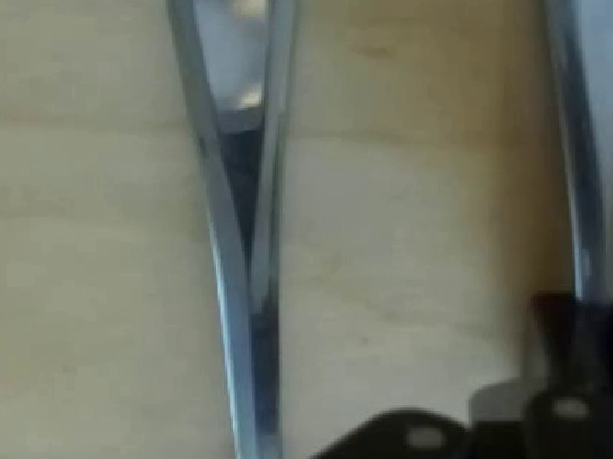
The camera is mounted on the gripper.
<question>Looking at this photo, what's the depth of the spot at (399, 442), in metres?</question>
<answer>0.117 metres</answer>
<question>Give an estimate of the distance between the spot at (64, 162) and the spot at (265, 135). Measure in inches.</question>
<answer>1.2 inches</answer>
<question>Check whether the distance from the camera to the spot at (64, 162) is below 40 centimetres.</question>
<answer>yes</answer>
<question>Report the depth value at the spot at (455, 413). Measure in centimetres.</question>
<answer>17.3 centimetres</answer>
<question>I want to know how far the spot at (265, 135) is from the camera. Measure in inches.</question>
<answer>6.3 inches</answer>
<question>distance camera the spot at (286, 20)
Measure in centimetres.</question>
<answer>15.8 centimetres</answer>
